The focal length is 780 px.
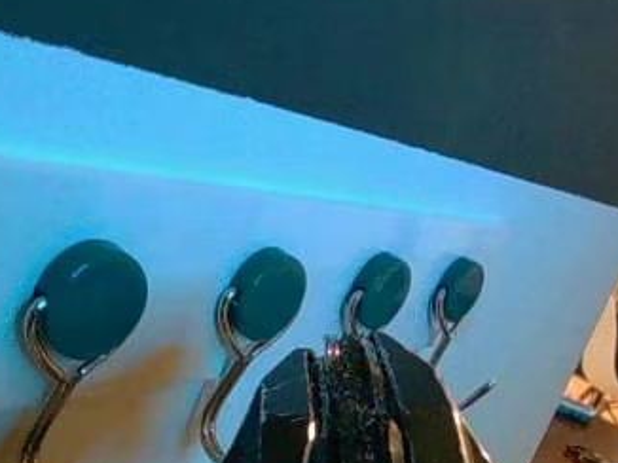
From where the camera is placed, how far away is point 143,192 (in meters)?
0.107

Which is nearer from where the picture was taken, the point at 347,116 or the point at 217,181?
the point at 217,181

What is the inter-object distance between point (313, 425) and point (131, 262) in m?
0.037

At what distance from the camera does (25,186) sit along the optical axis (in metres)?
0.091

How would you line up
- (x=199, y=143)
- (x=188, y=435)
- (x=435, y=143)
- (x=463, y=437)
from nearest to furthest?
(x=463, y=437), (x=199, y=143), (x=188, y=435), (x=435, y=143)

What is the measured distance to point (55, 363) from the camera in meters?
0.101

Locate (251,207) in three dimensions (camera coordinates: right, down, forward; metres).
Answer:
(-0.010, -0.004, 0.126)

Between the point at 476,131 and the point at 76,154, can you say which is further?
the point at 476,131

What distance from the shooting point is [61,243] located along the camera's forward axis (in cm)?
9.8

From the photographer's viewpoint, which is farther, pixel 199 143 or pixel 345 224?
pixel 345 224

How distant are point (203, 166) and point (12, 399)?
0.043 metres

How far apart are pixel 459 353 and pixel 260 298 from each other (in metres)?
0.100

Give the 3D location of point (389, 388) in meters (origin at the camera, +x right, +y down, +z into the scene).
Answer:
(0.009, 0.018, 0.090)

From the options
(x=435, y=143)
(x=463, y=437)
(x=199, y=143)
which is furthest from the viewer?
(x=435, y=143)

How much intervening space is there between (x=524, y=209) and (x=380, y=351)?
4.91 inches

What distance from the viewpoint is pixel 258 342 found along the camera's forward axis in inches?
5.35

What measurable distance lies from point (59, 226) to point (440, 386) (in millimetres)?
51

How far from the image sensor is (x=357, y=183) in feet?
0.485

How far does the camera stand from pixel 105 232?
0.104 m

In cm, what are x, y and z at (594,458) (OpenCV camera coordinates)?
(35.5, 28.4, 97.5)

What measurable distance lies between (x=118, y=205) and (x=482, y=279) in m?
0.118

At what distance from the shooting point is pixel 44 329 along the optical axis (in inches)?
3.81

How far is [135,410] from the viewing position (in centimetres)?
12.0
